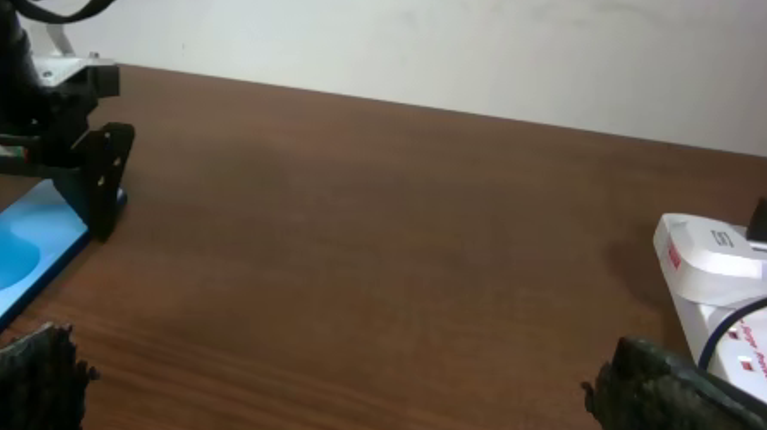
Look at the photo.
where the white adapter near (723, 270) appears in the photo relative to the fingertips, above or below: above
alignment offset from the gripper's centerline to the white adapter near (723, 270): 21.5 centimeters right, then 12.1 centimeters down
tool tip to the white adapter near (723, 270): 31.2 centimeters
